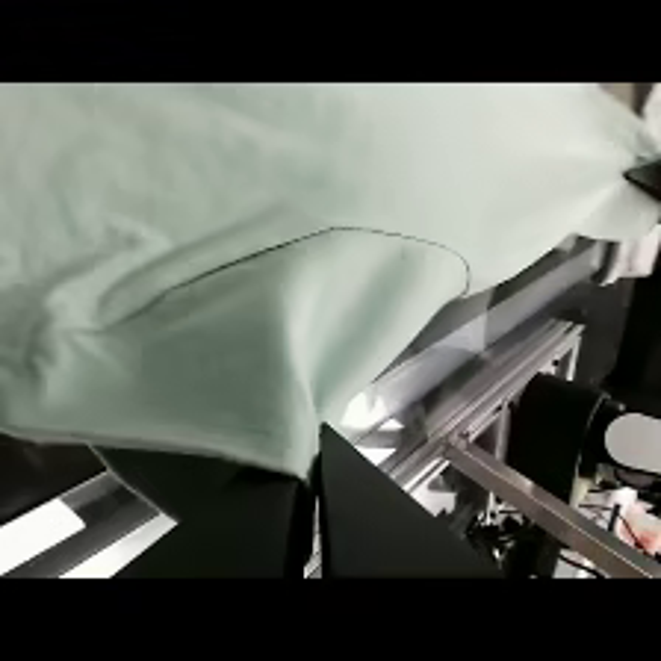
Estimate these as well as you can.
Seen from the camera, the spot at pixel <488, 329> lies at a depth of 64.4 cm.
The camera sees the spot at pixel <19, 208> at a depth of 23.8 cm.
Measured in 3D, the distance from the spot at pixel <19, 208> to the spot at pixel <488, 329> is 48.4 cm.
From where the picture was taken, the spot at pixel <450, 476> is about 62.4 cm away.
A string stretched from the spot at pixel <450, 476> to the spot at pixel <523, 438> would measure 13.3 cm.
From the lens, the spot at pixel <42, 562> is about 29.3 cm away.
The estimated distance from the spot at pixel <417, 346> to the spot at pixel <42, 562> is 31.9 cm.
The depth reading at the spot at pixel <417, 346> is 53.3 cm.
